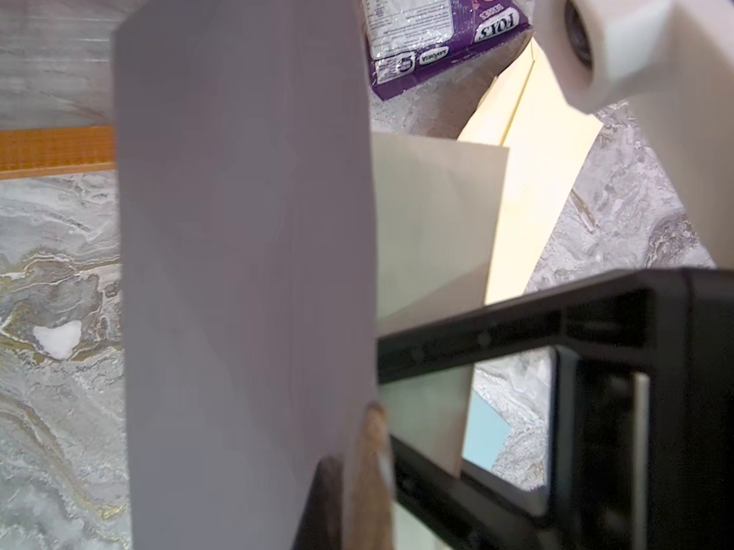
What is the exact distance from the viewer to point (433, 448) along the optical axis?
105mm

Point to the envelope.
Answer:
(243,252)

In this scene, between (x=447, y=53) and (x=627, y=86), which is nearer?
(x=627, y=86)

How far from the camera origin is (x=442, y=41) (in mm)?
289

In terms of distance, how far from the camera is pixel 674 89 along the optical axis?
9.2 centimetres

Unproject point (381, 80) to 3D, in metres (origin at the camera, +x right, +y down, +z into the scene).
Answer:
(0.009, -0.127, 0.294)

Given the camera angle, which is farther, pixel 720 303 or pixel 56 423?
pixel 56 423

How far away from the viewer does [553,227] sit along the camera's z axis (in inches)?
15.10

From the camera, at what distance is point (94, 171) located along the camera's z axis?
0.22 m

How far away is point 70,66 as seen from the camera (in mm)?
211

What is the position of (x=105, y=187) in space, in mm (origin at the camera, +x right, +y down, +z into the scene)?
(-142, -44, 225)

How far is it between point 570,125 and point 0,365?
436 mm

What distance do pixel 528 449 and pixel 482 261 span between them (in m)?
0.33

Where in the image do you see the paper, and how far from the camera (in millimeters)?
[432,226], 104 millimeters

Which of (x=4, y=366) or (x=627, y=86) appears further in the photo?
(x=4, y=366)

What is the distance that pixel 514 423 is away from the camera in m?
0.37

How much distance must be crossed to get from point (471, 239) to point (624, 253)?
39.4 cm

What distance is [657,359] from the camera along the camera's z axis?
71mm

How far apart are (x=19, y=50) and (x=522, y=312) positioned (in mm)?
260
